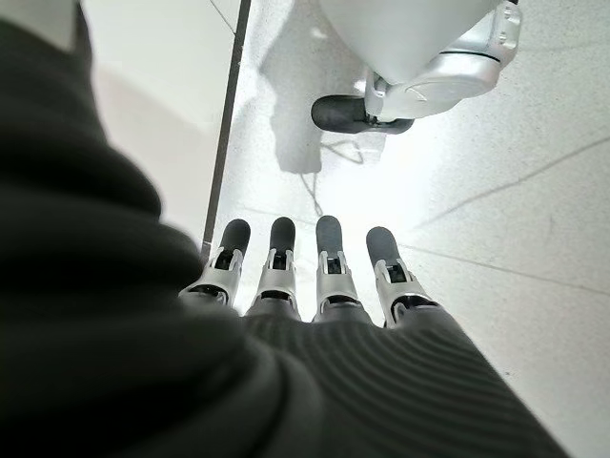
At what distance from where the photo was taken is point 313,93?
507mm

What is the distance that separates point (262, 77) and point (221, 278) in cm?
51.9

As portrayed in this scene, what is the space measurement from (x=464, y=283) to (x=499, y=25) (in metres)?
0.416

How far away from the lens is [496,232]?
1.555ft

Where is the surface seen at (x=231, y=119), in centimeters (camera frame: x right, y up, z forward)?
(-9.0, 20.8, 52.8)

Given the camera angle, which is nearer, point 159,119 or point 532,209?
point 159,119

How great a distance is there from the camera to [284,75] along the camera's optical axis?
1.681ft

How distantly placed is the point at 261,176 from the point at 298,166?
2.94 inches

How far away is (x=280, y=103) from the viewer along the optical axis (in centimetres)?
52.1

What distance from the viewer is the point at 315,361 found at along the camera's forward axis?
58 mm

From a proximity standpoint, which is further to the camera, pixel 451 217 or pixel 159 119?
pixel 451 217

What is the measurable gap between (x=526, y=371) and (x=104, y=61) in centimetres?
76.7

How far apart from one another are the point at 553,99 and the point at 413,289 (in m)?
0.555

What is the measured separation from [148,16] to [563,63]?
0.584m

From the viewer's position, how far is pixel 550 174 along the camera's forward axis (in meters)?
0.441

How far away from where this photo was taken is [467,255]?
1.612ft

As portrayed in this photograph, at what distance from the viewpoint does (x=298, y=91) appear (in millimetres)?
511

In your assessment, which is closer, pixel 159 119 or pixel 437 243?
pixel 159 119

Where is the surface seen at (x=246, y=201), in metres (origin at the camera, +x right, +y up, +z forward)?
(-0.066, 0.058, 0.560)

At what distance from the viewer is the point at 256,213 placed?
22.00 inches

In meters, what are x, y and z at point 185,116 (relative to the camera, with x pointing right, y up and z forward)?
(-0.127, 0.155, 0.383)
